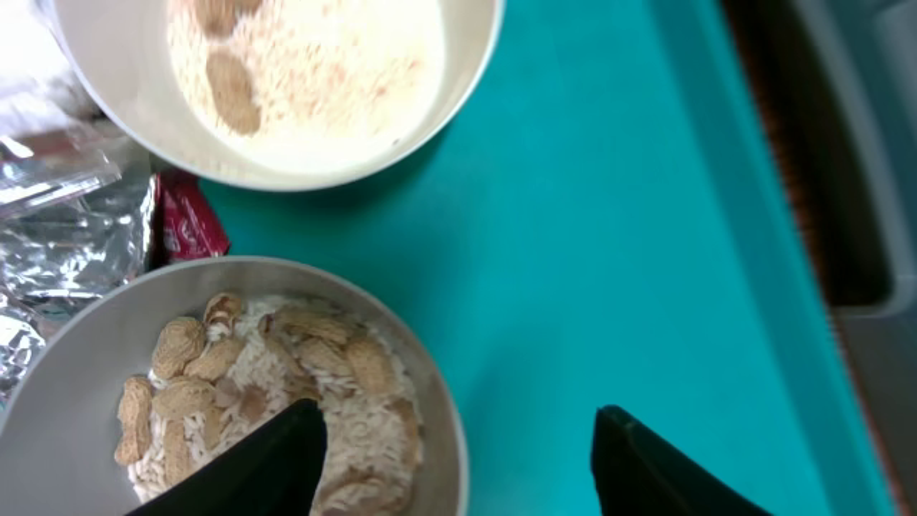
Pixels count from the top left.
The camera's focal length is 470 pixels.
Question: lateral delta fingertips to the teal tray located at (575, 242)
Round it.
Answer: right: 2 inches

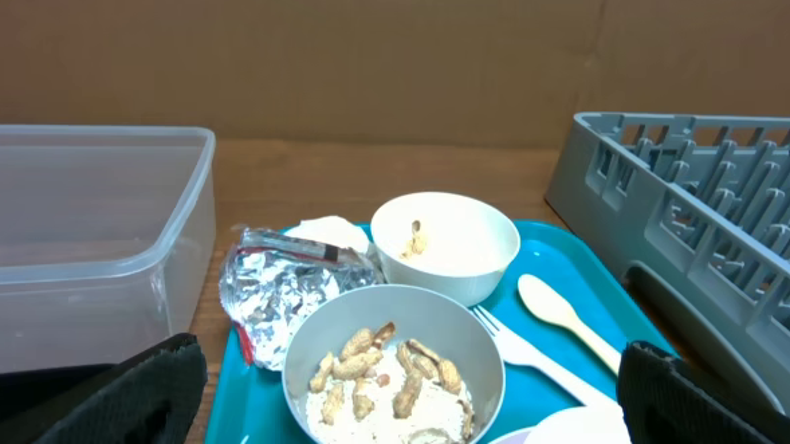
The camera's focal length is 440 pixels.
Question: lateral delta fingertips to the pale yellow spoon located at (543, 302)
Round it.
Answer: right: 4 inches

